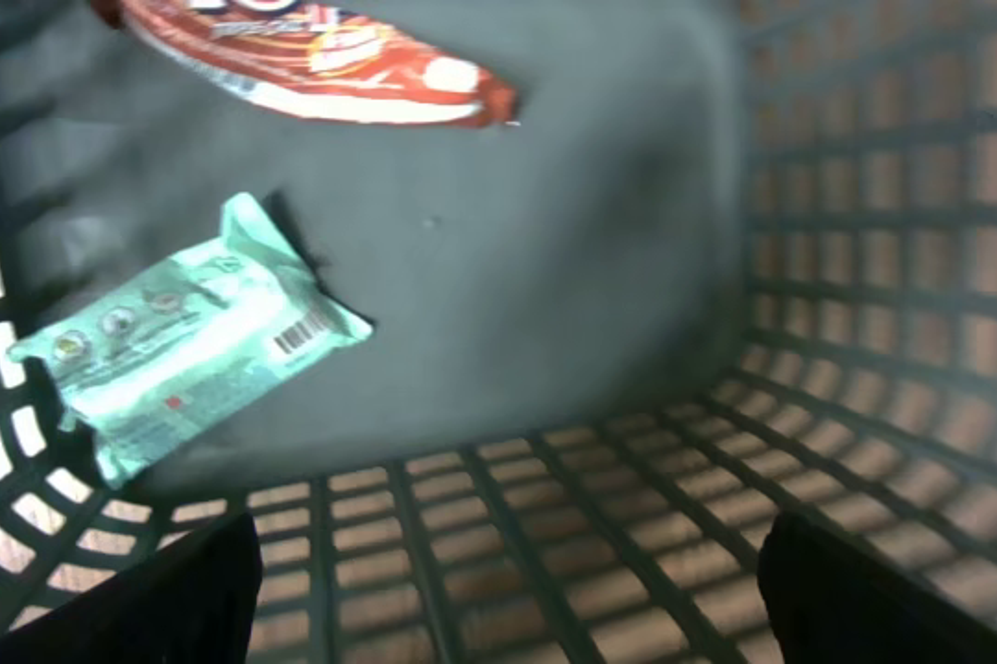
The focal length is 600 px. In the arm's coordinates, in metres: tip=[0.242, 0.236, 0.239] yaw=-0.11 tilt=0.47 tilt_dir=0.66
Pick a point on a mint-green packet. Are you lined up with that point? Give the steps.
Mint-green packet: at (218, 323)
Where the gripper would land: (359, 345)
Gap right in the picture: about -0.059 m
Gap up in the picture: about 0.017 m
Picture right, in the arm's axes = (cos(yaw), sin(yaw)) = (cos(-0.11), sin(-0.11)) = (0.994, -0.110)
Picture up, in the arm's axes = (-sin(yaw), cos(yaw)) = (0.110, 0.994)
Move = gap right * picture right + gap up * picture up = -0.059 * (0.994, -0.110) + 0.017 * (0.110, 0.994) = (-0.057, 0.023) m
Goal = tip + move = (0.242, 0.236) + (-0.057, 0.023) = (0.185, 0.259) m
Distance to move = sqrt((-0.057)^2 + 0.023^2) = 0.061 m
Lined up (within 0.02 m)? 0.061 >= 0.02, so no
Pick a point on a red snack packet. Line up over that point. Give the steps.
Red snack packet: at (312, 61)
Where the gripper would land: (359, 345)
Gap right in the picture: about -0.018 m
Gap up in the picture: about 0.129 m
Picture right, in the arm's axes = (cos(yaw), sin(yaw)) = (cos(-0.11), sin(-0.11)) = (0.994, -0.110)
Picture up, in the arm's axes = (-sin(yaw), cos(yaw)) = (0.110, 0.994)
Move = gap right * picture right + gap up * picture up = -0.018 * (0.994, -0.110) + 0.129 * (0.110, 0.994) = (-0.004, 0.130) m
Goal = tip + move = (0.242, 0.236) + (-0.004, 0.130) = (0.238, 0.366) m
Distance to move = sqrt((-0.004)^2 + 0.130^2) = 0.130 m
Already lined up (within 0.02 m)? 0.130 >= 0.02, so no
